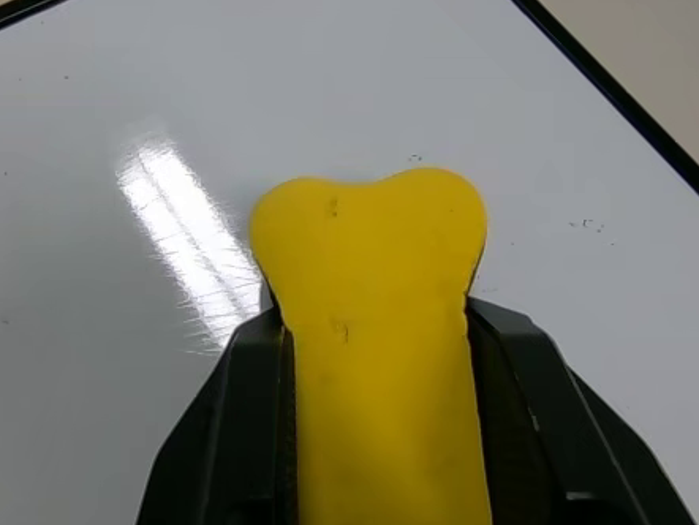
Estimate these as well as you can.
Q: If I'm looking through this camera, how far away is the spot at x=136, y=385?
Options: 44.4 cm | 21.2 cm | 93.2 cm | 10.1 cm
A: 10.1 cm
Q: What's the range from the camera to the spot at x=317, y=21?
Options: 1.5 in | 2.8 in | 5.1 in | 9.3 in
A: 5.1 in
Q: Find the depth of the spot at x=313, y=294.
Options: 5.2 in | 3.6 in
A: 3.6 in
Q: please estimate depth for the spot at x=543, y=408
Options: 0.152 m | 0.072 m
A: 0.072 m
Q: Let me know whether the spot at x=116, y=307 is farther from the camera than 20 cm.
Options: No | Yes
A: No
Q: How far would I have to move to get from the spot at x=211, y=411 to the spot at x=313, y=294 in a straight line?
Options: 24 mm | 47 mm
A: 24 mm
